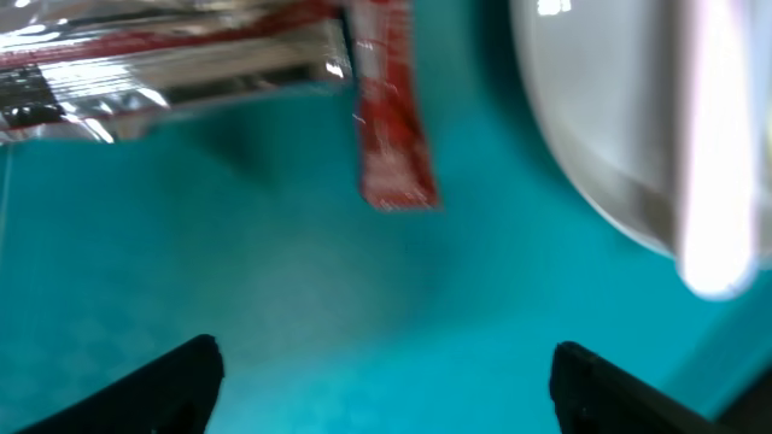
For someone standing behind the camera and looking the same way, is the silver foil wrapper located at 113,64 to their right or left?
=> left
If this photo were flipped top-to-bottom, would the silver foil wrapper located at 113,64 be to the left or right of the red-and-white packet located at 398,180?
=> left
